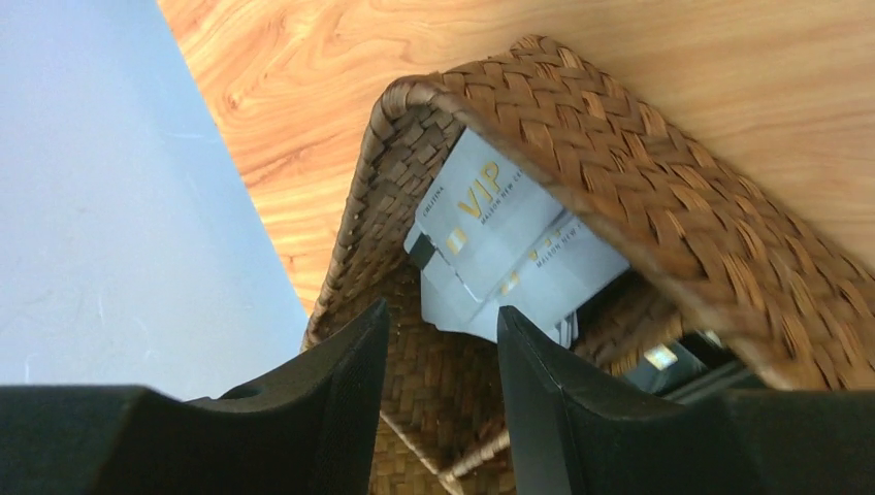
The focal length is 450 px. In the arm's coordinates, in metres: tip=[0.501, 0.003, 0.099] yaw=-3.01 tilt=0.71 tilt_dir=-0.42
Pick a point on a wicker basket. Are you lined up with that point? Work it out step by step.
Wicker basket: at (745, 277)
Spot straight below the gripper: (509, 255)
Gap right in the picture ≈ 0.076 m
Gap up in the picture ≈ 0.036 m (measured in the arm's xy plane; from this camera angle, the point appears below the landing spot)
Picture right, in the arm's axes = (cos(yaw), sin(yaw)) = (cos(-3.01), sin(-3.01)) = (-0.991, -0.131)
Picture up, in the arm's axes = (-sin(yaw), cos(yaw)) = (0.131, -0.991)
Move = gap right × picture right + gap up × picture up = 0.076 × (-0.991, -0.131) + 0.036 × (0.131, -0.991) = (-0.071, -0.046) m
Goal = tip + move = (0.501, 0.003) + (-0.071, -0.046) = (0.430, -0.043) m
Distance to move = √((-0.071)² + (-0.046)²) = 0.085 m
Lined up (within 0.02 m)? 0.085 ≥ 0.02, so no
